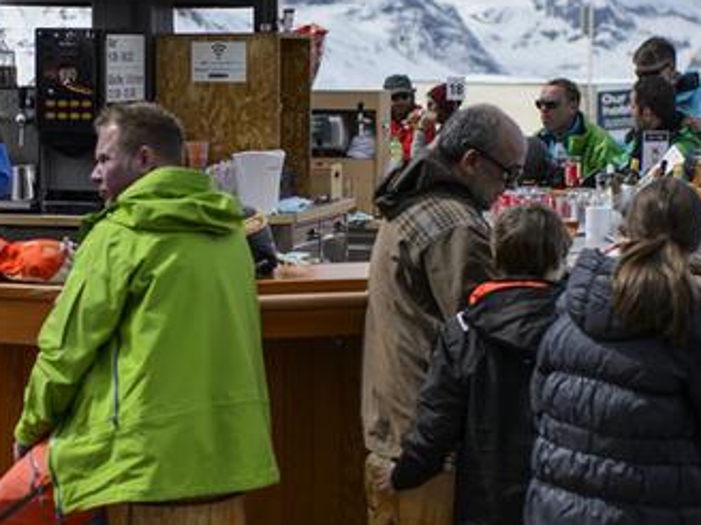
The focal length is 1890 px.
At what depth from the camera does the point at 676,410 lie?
3754 mm

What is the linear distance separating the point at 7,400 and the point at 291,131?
365cm

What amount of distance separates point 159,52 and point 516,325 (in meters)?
4.04

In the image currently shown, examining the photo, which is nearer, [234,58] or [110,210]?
[110,210]

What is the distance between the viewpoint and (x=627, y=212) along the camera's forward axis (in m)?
3.96

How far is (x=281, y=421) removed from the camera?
4.88 meters

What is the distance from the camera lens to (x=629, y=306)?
3732mm

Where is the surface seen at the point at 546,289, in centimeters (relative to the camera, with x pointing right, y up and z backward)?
(41, -6, -404)

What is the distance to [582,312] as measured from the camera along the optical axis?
12.6 feet

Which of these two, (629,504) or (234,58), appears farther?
(234,58)

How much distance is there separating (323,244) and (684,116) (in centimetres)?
172

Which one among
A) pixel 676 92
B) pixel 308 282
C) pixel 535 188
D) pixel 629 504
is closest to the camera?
pixel 629 504

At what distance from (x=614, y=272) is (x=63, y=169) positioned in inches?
168

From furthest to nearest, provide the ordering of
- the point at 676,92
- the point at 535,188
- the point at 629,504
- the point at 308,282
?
1. the point at 676,92
2. the point at 535,188
3. the point at 308,282
4. the point at 629,504

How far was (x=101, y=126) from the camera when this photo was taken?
4.02 metres

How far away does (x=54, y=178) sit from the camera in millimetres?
7695

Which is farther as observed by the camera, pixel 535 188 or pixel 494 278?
pixel 535 188

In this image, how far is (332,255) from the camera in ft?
28.0

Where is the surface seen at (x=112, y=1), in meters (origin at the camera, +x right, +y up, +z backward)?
(-1.02, 1.12, -8.04)

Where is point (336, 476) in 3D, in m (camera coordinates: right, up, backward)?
(-0.04, -0.56, -4.93)

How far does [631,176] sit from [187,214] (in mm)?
4101

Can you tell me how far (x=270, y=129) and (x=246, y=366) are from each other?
396cm

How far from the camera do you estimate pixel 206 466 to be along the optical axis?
386 centimetres
